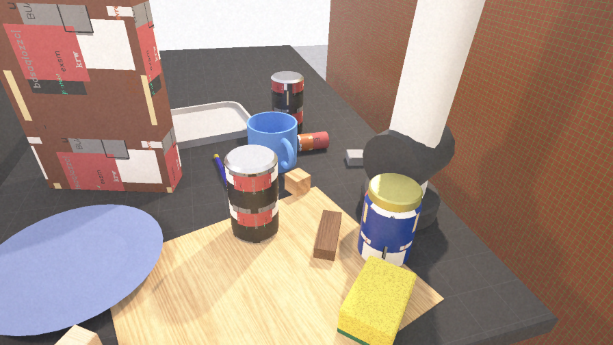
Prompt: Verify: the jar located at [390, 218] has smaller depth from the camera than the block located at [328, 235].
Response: yes

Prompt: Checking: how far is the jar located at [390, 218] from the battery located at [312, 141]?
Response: ~314 millimeters

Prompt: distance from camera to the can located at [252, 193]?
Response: ~430 millimeters

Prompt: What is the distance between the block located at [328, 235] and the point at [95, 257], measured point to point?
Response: ~299 millimeters

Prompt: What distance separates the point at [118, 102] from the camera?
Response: ~488 millimeters

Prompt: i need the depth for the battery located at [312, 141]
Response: ~683 millimeters

